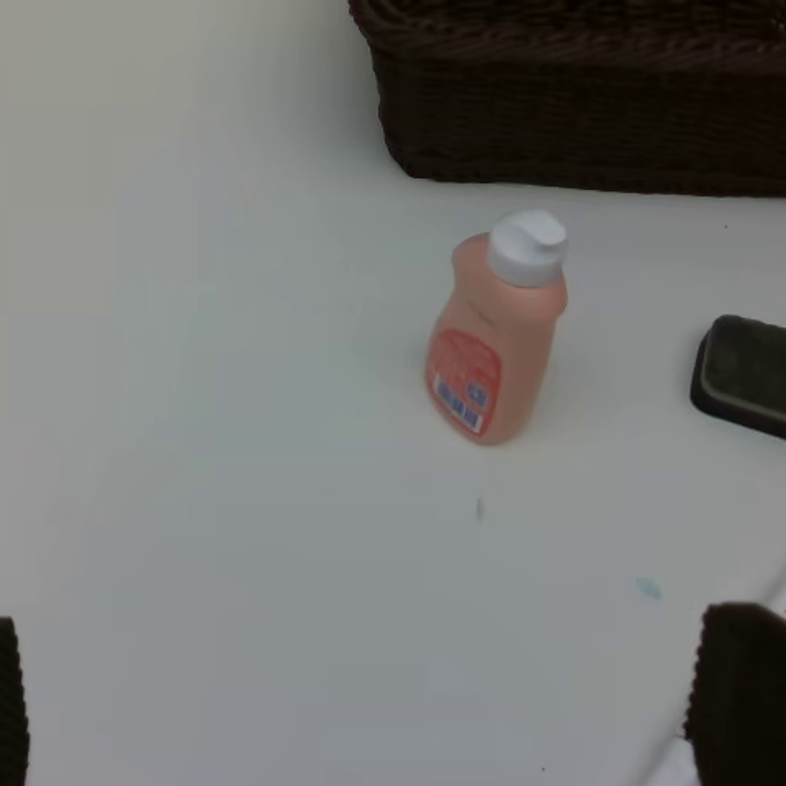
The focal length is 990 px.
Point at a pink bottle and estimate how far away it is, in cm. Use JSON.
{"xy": [498, 338], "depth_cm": 36.5}
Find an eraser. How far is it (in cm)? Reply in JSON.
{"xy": [772, 379], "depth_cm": 43.7}
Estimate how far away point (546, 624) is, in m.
0.380
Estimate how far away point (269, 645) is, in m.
0.367
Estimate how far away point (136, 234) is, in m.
0.482
